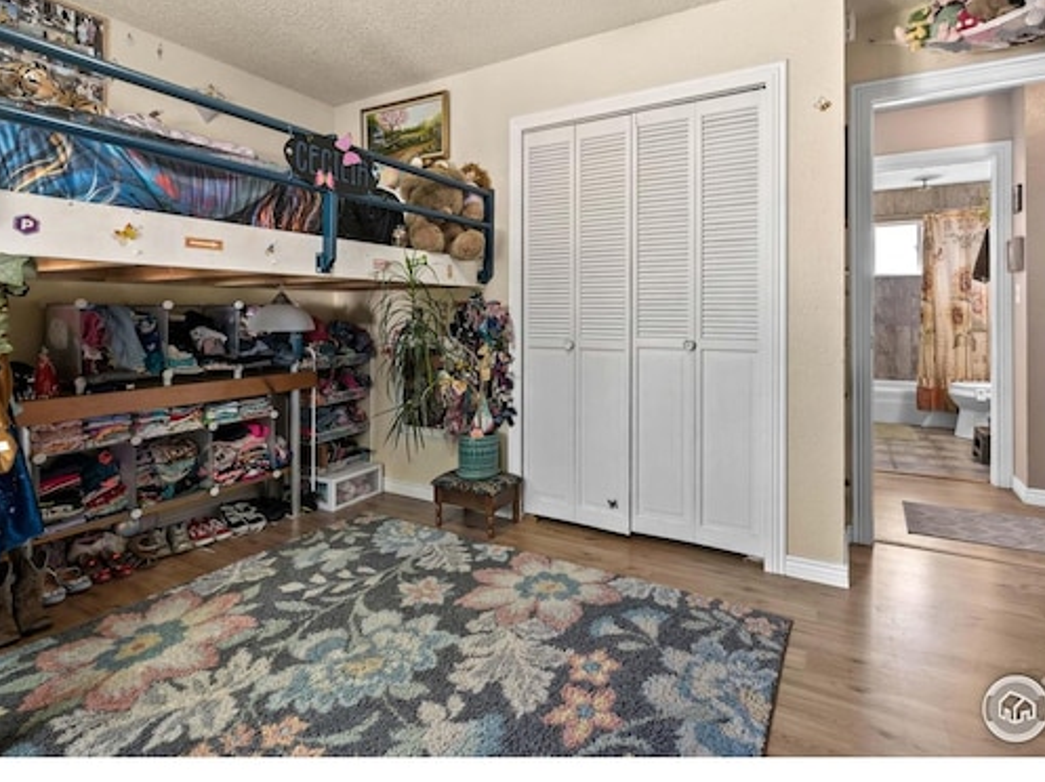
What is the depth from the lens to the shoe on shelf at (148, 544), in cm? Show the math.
Edge pixels: (130, 548), (166, 534)
Physical size across the line of sight ≈ 17.2 cm
Size in pixels = √((166 - 130)² + (548 - 534)²) = 39 px
Focal length ≈ 550 px
Depth = focal length · physical size / size in pixels = 550 · 17.2 / 39 = 242.6 cm
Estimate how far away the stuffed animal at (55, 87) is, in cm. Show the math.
Edge pixels: (9, 75), (103, 95)
Physical size across the line of sight ≈ 38.5 cm
Size in pixels = √((103 - 9)² + (95 - 75)²) = 96 px
Depth = focal length · physical size / size in pixels = 550 · 38.5 / 96 = 220.6 cm
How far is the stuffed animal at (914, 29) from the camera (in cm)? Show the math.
Edge pixels: (917, 5), (917, 50)
Physical size across the line of sight ≈ 18.6 cm
Size in pixels = 50 - 5 = 45 px
Depth = focal length · physical size / size in pixels = 550 · 18.6 / 45 = 227.3 cm
